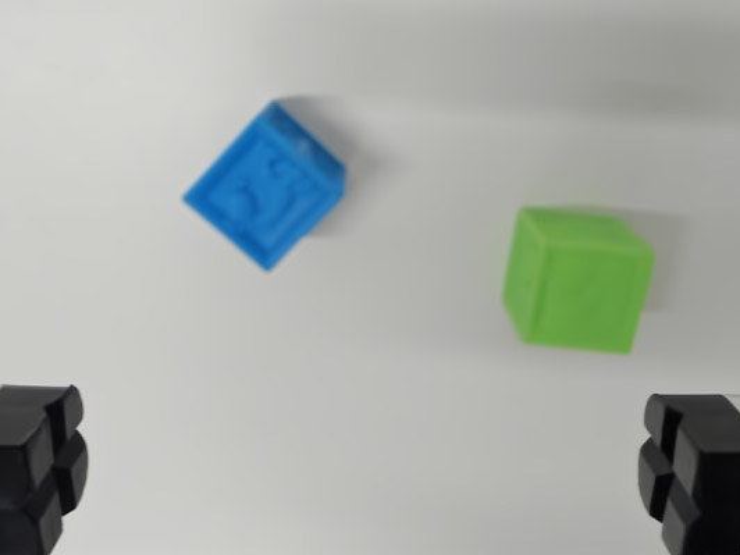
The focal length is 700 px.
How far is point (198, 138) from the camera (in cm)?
37.1
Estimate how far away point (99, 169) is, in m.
0.375
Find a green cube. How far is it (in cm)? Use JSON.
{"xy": [579, 273], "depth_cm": 33.7}
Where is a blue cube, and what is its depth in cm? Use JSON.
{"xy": [276, 182], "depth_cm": 32.8}
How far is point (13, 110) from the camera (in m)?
0.366
